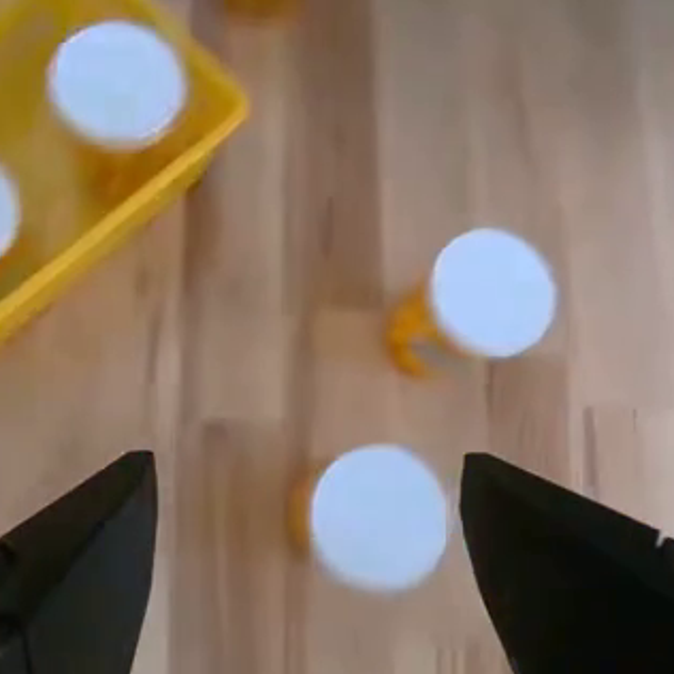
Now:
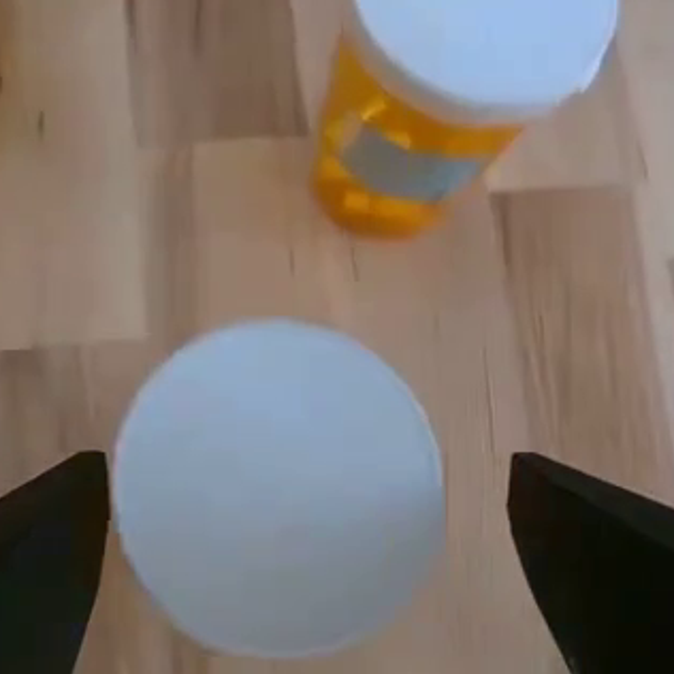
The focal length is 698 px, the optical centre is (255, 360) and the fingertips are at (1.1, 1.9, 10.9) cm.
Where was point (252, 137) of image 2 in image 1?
[352, 310]
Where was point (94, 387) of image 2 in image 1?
[256, 446]
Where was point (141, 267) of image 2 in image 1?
[284, 380]
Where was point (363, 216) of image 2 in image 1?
[413, 366]
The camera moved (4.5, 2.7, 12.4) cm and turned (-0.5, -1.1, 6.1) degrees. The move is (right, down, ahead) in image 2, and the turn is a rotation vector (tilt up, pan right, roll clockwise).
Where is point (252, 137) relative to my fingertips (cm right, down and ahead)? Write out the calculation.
Match in image 1: (352, 310)
Lens distortion: small
Without the rotation = (352, 310) rotated by (0.5, 1.1, -6.1) degrees = (360, 293)
Disparity in y = 293 - 137 = 156 px
Pixels from centre = 293 - 360 = -67 px
Depth = (focal length * move down - pixels from centre * move ahead) / disparity = (698 * 2.7 - (-67) * 12.4) / 156 = (1884.6 - (-830.8)) / 156 = 2715.4 / 156 = 17.4 cm
Right of the camera = (x - centre x) * depth / focal length = (252 - 255) * 17.4 / 698 = -0.1 cm
Down from the camera = (y - centre y) * depth / focal length = (137 - 360) * 17.4 / 698 = -5.6 cm
From the fingertips = (right, down, depth) - fingertips = (-0.1, -5.6, 17.4) - (1.1, 1.9, 10.9) = (-1.2, -7.5, 6.5) cm
If I closed now, would that point be between the fingertips? no
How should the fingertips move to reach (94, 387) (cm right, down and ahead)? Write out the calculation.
Match in image 1: (256, 446)
Lens distortion: small
Without the rotation = (256, 446) rotated by (0.5, 1.1, -6.1) degrees = (278, 439)
Disparity in x = 278 - 94 = 184 px
Pixels from centre = 278 - 255 = 23 px
Depth = (focal length * move right - pixels from centre * move ahead) / disparity = (698 * 4.5 - 23 * 12.4) / 184 = (3141 - 285.2) / 184 = 2855.8 / 184 = 15.5 cm
Right of the camera = (x - centre x) * depth / focal length = (94 - 255) * 15.5 / 698 = -3.6 cm
Down from the camera = (y - centre y) * depth / focal length = (387 - 360) * 15.5 / 698 = 0.6 cm
From the fingertips = (right, down, depth) - fingertips = (-3.6, 0.6, 15.5) - (1.1, 1.9, 10.9) = (-4.7, -1.3, 4.6) cm
If I closed now, would that point be between the fingertips? no
